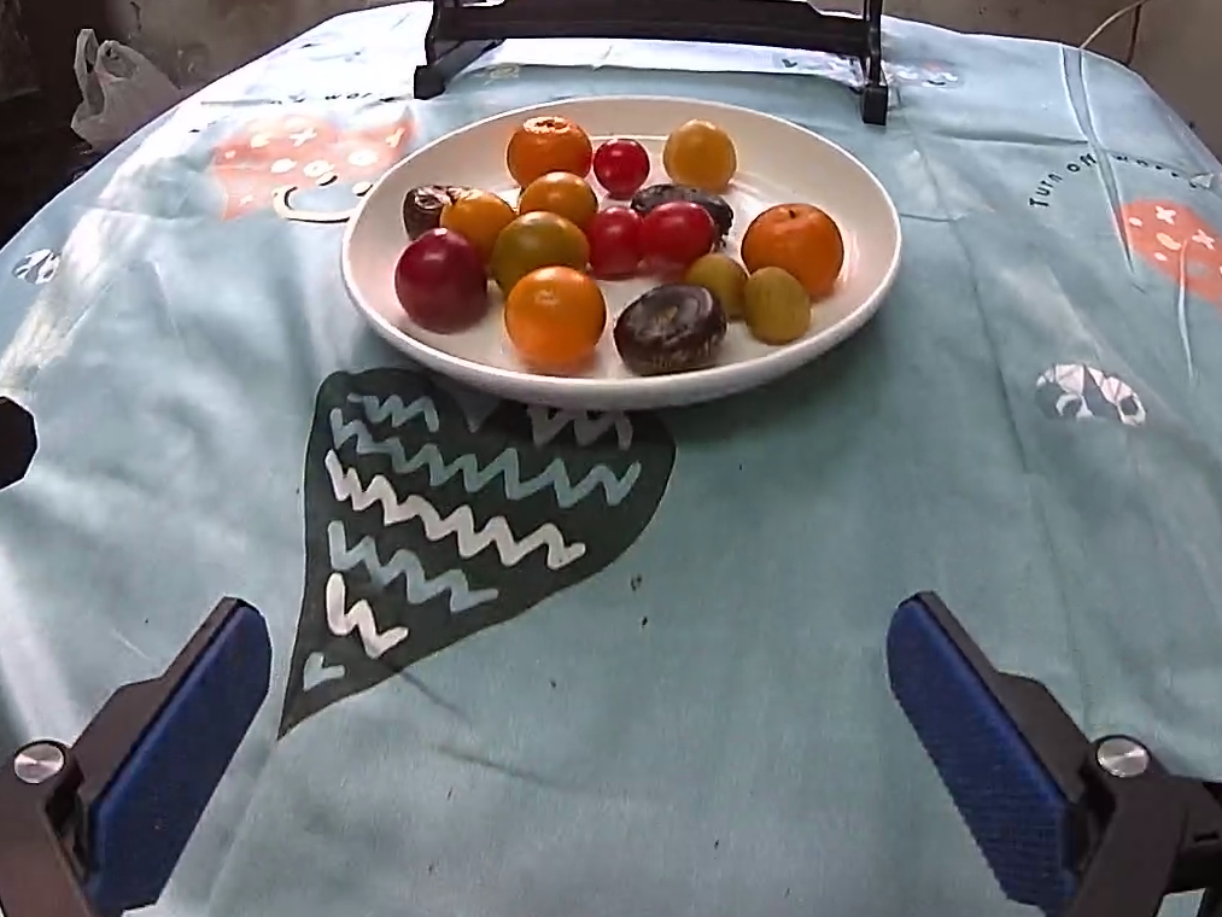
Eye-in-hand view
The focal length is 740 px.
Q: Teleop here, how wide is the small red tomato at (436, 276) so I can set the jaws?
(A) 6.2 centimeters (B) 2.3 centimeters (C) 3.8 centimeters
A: C
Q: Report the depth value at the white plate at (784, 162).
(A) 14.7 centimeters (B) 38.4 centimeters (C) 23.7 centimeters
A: B
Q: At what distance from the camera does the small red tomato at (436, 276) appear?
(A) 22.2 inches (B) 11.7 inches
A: B
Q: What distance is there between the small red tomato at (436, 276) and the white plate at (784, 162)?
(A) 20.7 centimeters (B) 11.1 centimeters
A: A
